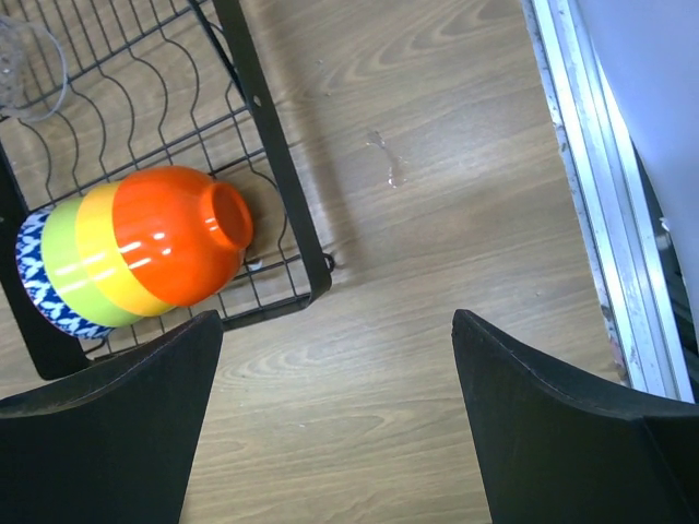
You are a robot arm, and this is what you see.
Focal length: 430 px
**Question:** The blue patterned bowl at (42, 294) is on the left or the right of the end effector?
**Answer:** left

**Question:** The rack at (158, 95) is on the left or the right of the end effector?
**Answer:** left

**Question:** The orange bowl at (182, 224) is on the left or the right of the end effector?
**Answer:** left

